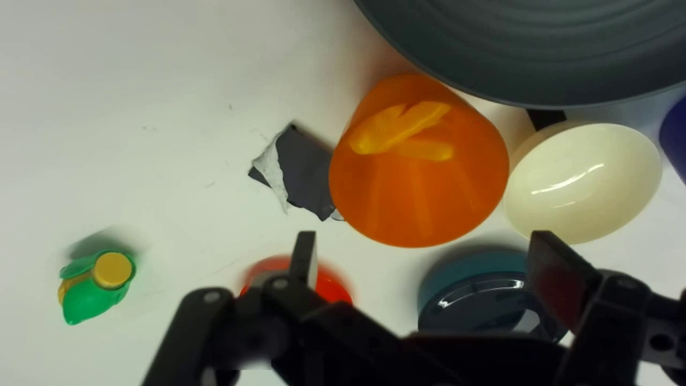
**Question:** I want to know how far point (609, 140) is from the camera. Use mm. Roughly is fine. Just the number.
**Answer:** 217

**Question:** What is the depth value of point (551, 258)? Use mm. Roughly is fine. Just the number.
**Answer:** 139

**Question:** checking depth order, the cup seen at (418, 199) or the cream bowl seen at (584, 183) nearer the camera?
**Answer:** cup

